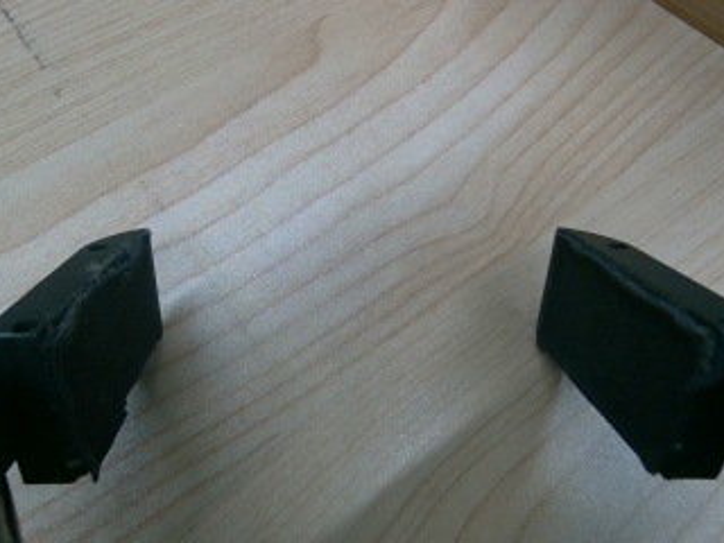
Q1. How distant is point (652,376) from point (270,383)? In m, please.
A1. 0.063

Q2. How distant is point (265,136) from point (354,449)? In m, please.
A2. 0.075

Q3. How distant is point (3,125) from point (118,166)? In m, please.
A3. 0.033

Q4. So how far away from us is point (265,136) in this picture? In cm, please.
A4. 12.0

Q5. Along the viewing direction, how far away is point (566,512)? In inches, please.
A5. 3.6

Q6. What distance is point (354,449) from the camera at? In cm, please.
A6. 9.2

